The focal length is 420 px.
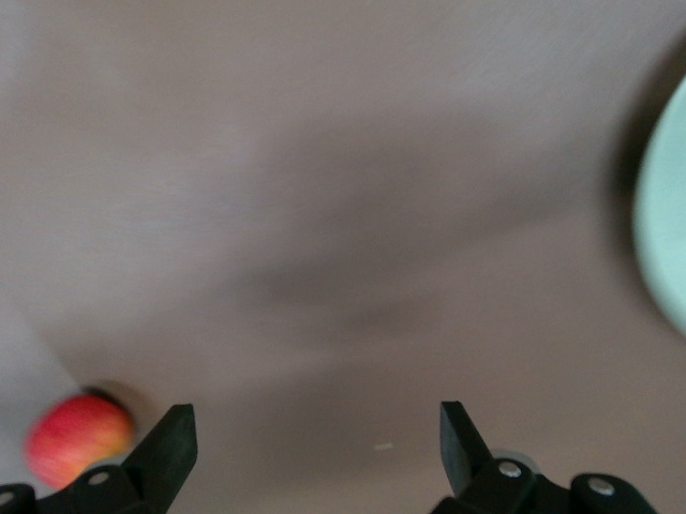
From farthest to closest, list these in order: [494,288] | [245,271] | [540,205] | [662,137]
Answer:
[245,271], [494,288], [540,205], [662,137]

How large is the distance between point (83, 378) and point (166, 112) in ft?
0.908

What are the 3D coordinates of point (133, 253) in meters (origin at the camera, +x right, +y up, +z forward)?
(-0.169, 0.004, 0.329)

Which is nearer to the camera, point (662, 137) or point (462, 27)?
point (662, 137)

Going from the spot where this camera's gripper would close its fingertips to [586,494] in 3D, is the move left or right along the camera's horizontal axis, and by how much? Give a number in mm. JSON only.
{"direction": "right", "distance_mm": 65}

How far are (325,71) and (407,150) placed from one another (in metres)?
0.069

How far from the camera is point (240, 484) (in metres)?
0.395

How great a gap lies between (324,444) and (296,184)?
0.222m

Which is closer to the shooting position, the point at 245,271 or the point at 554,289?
the point at 554,289

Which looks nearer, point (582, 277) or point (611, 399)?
point (582, 277)

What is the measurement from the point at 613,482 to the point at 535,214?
180mm

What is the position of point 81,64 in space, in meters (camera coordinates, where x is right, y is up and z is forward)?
(-0.182, 0.134, 0.283)

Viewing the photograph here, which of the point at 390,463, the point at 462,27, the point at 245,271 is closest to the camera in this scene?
the point at 462,27

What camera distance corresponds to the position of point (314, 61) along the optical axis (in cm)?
24.7

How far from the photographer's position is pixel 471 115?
0.237 metres

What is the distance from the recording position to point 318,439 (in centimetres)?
35.1

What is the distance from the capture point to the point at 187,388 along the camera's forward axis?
1.204 ft

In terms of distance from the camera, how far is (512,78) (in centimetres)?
22.6

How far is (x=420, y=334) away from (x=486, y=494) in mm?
201

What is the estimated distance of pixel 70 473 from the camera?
0.345 m

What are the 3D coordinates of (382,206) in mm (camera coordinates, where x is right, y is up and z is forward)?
(23, 34, 268)

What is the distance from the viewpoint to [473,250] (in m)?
0.264

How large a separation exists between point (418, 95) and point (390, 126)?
2.4 cm

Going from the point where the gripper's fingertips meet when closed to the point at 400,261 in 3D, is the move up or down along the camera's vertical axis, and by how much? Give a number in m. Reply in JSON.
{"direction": "up", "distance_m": 0.058}

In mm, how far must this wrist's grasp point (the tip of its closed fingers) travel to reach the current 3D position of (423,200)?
149

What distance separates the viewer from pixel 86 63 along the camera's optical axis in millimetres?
282

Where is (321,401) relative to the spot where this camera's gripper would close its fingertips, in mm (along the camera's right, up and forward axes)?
(-9, -56, 172)
